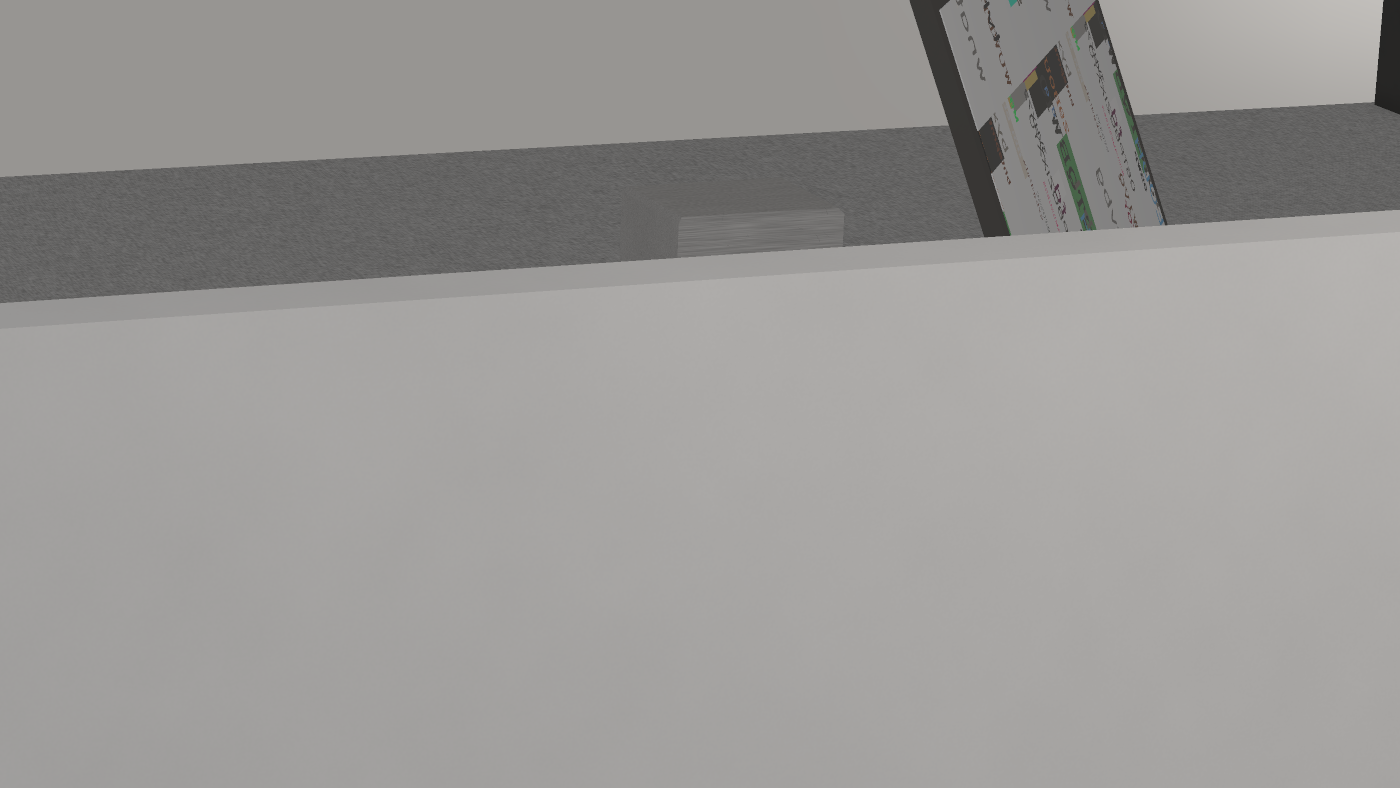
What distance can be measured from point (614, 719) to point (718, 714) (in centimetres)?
2.6

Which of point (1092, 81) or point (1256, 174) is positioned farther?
point (1256, 174)

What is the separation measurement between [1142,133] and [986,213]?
5.145m

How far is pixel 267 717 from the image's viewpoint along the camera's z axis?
0.902m

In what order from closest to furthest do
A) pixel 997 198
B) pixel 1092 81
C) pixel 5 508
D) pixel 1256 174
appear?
pixel 5 508
pixel 997 198
pixel 1092 81
pixel 1256 174

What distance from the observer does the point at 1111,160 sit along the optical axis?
6.028 ft

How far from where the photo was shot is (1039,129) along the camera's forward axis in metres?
1.715

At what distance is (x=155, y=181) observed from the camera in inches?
240.30

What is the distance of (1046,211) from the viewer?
1688 mm

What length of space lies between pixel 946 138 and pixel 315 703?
574.5cm

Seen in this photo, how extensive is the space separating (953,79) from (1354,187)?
4878mm

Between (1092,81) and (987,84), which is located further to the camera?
(1092,81)

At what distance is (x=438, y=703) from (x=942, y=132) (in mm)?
5773

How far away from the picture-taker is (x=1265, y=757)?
1.013 meters

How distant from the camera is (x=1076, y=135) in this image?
178.1 centimetres

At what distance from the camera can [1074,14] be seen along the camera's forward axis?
1842 millimetres

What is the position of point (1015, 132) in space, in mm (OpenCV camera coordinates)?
(128, -106, 1672)

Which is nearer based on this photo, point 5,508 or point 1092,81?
point 5,508

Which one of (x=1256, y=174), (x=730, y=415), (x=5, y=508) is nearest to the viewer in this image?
(x=5, y=508)

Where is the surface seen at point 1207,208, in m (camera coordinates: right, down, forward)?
(0.762, -0.279, 6.210)

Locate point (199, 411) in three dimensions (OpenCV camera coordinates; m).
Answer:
(-0.106, 0.004, 0.876)

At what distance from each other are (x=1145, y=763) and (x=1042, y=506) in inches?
2.98

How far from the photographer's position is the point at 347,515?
896mm
